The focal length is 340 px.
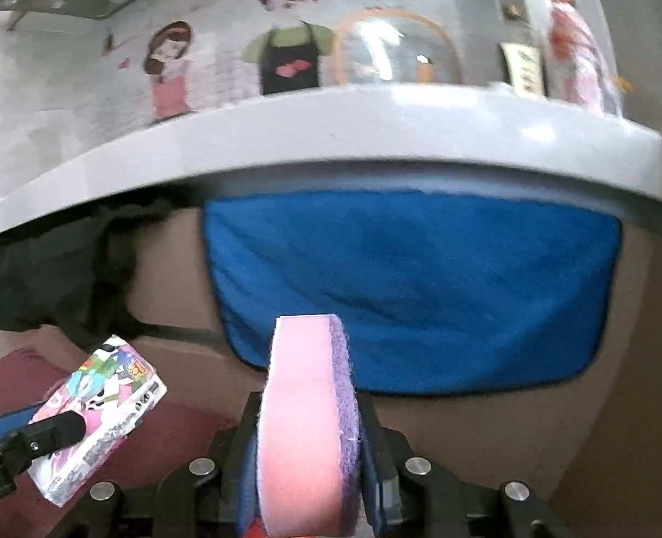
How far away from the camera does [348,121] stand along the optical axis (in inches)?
8.52

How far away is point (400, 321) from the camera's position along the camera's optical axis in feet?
0.874

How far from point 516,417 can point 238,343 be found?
0.954 ft

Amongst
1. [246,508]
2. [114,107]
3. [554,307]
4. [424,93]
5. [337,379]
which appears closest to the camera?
[246,508]

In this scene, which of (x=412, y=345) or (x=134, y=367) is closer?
(x=134, y=367)

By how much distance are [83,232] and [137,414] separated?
0.261 meters

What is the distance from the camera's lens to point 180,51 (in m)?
0.786

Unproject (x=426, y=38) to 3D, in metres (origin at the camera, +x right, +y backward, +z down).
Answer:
(0.225, -0.620, -0.539)

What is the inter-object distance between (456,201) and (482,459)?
0.914ft

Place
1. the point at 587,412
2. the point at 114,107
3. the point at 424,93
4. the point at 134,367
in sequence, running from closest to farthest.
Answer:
the point at 134,367 → the point at 424,93 → the point at 587,412 → the point at 114,107

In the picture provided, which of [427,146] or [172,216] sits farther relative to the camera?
[172,216]

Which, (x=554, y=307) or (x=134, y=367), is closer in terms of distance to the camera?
(x=134, y=367)

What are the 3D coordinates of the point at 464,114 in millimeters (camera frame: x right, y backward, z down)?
(89, -196, -106)

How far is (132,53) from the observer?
81.1cm

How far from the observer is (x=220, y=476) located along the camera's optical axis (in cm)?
6.8

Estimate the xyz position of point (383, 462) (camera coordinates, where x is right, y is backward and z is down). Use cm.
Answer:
(1.4, -7.4, 4.8)

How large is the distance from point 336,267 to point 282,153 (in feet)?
0.320

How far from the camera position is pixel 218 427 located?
34.9 cm

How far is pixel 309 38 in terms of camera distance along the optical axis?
2.351ft

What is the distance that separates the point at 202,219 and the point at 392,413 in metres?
0.260

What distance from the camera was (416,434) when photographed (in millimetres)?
311

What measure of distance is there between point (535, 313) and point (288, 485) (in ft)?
0.787

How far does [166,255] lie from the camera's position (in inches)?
12.42
